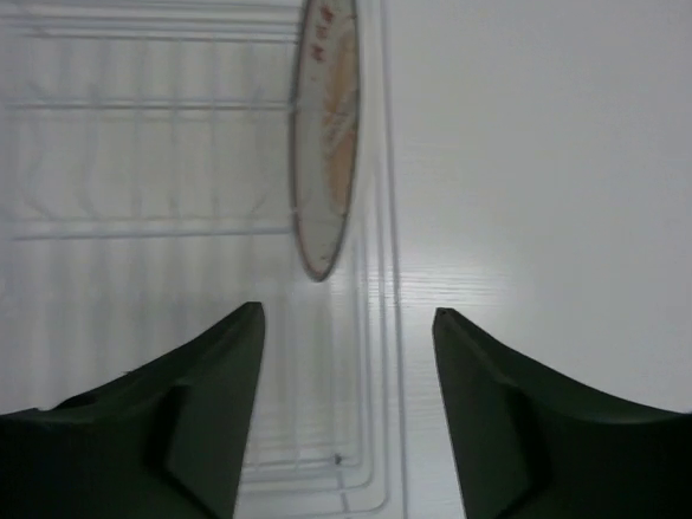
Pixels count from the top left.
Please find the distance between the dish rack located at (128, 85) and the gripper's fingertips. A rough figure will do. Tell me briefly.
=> roughly 14 in
